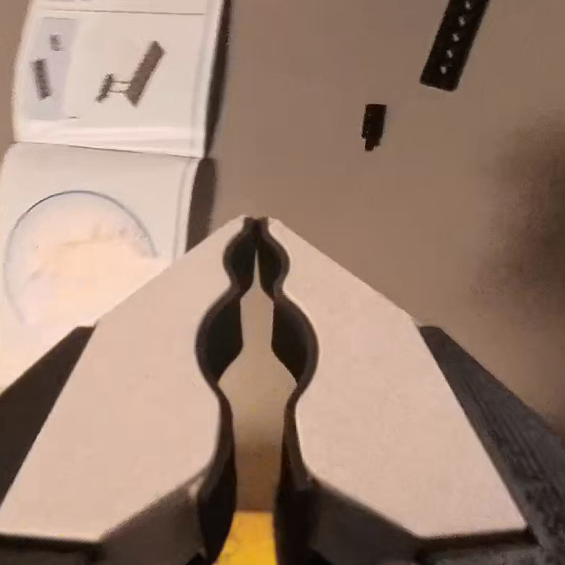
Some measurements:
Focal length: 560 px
(1) Between the flat black holed plate seen at (456, 37) and the point at (459, 466), which is at greater depth?
Solution: flat black holed plate seen at (456, 37)
(2) What's the camera depth reading for the open booklet seen at (127, 16) (meters)? Roughly is fine. Digits only.
Solution: 0.28
(3) Kindly provide the distance between the open booklet seen at (127, 16) and the flat black holed plate seen at (456, 37). Give it in meters. Roughly is fine. Digits only.
Solution: 0.16
(4) Relative to the camera, is the point at (439, 219) nearer than the point at (60, 444)?
Solution: No.
(5) Any idea how far the point at (421, 11) is from the point at (270, 207) (meters)? Roughly is fine. Digits only.
Solution: 0.12
(6) At what distance from the camera does the point at (421, 11) appear (meters)? Roughly is fine. Digits only.
Solution: 0.27
